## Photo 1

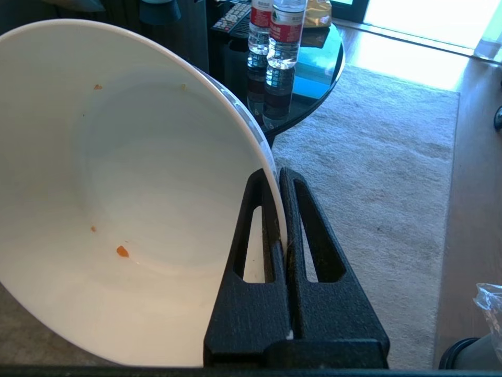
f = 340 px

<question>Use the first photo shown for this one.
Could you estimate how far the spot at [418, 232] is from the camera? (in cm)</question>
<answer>97.5</answer>
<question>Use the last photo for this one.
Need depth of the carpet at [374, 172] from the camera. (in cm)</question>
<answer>112.6</answer>
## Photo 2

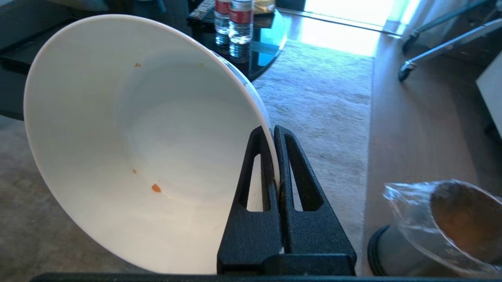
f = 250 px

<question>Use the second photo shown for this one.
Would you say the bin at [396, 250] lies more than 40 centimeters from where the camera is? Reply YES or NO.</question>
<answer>YES.</answer>
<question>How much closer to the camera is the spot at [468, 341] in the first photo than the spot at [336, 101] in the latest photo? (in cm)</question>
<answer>49.4</answer>
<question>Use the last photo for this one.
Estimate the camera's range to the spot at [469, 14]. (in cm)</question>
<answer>145.4</answer>
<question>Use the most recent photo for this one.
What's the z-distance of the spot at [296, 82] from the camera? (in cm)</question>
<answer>134.3</answer>
